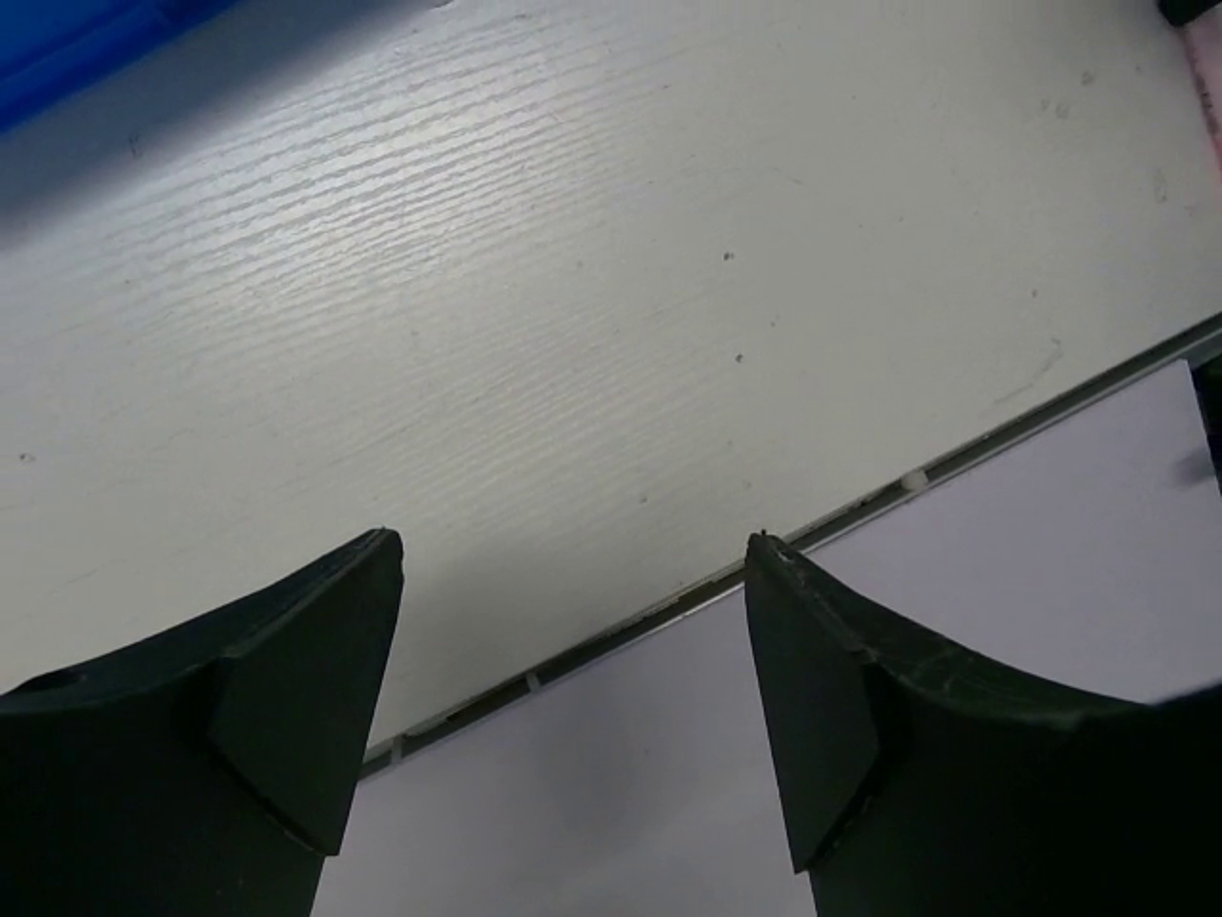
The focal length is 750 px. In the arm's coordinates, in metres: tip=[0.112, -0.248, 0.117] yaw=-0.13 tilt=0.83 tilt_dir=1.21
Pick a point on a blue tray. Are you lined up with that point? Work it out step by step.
Blue tray: at (58, 42)
Where the gripper would land if lowered vertically: (507, 488)
Error right in the picture ≈ -0.122 m
Error up in the picture ≈ 0.125 m
Picture right, in the arm's axes = (cos(yaw), sin(yaw)) = (cos(-0.13), sin(-0.13)) = (0.992, -0.130)
Picture up, in the arm's axes = (-sin(yaw), cos(yaw)) = (0.130, 0.992)
Move = error right × picture right + error up × picture up = -0.122 × (0.992, -0.130) + 0.125 × (0.130, 0.992) = (-0.105, 0.140) m
Target = tip + move = (0.112, -0.248) + (-0.105, 0.140) = (0.007, -0.108) m
Distance to move = √((-0.105)² + 0.140²) = 0.175 m
Lined up (within 0.02 m)? 0.175 ≥ 0.02, so no
